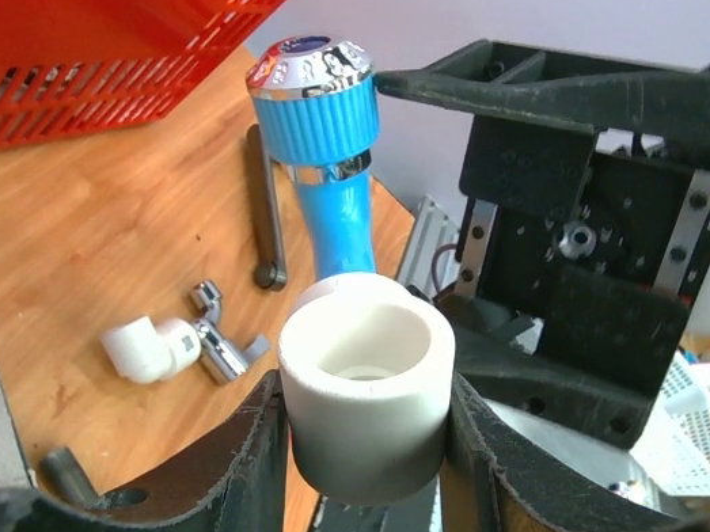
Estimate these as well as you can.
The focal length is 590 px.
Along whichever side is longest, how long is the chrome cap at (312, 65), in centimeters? ~3.5 centimeters
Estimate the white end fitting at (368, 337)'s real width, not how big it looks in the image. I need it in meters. ~0.031 meters
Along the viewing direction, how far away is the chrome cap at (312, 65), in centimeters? ~15.9 centimeters
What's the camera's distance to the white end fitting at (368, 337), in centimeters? ~12.0 centimeters
